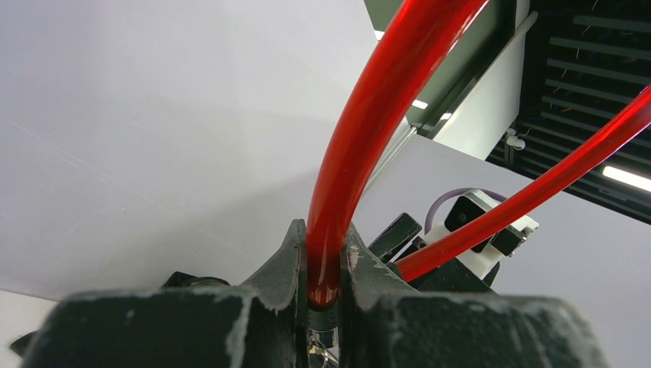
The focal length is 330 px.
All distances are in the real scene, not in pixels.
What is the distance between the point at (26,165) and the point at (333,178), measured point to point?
642 mm

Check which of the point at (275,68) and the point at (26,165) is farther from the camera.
The point at (275,68)

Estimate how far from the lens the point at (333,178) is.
94 mm

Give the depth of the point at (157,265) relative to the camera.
760 mm

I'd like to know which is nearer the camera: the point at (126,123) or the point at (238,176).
The point at (126,123)

